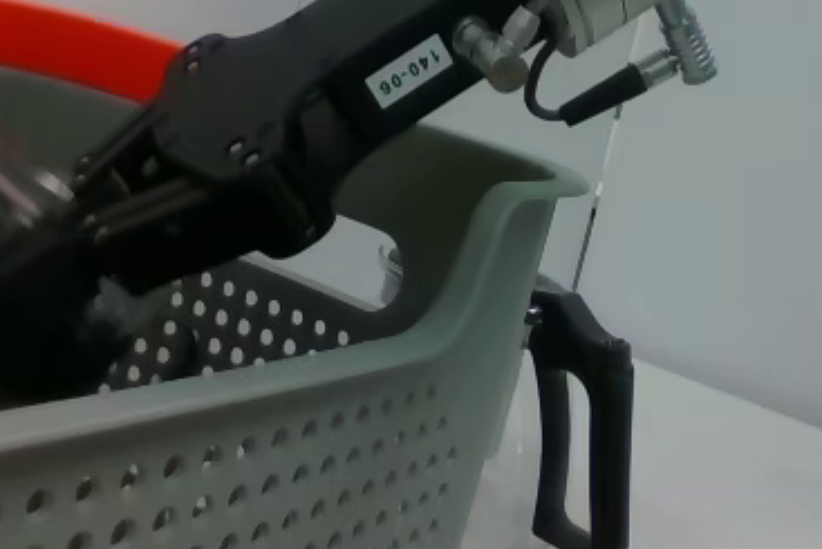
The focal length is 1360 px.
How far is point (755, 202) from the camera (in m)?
0.946
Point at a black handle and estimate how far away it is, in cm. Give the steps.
Pixel: (572, 343)
Opposite edges: (543, 426), (630, 426)
Apparent span = 630 − 543 = 87 px
Real span ≈ 3.8 cm
Depth = focal length × real span / apparent span = 1360 × 3.8 / 87 = 59.4 cm
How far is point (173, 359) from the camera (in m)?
0.471
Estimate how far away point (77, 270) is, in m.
0.339
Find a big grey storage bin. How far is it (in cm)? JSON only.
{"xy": [272, 500], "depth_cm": 28.5}
